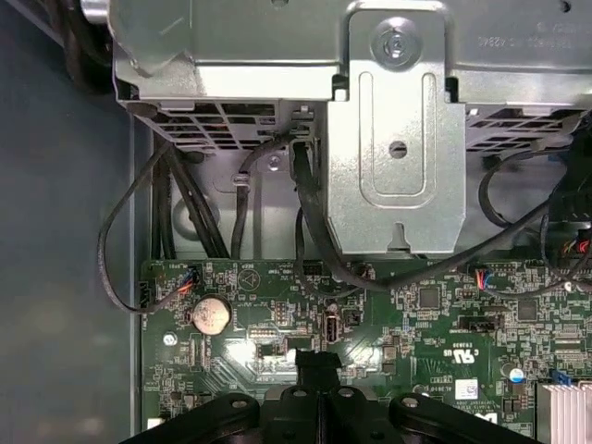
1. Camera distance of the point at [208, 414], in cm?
9.6 cm
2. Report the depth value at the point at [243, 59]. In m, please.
0.125 m
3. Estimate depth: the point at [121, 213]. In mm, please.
187 mm
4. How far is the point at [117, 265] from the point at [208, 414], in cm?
11.3 cm
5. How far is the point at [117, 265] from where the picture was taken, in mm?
182 mm
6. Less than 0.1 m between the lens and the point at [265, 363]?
No
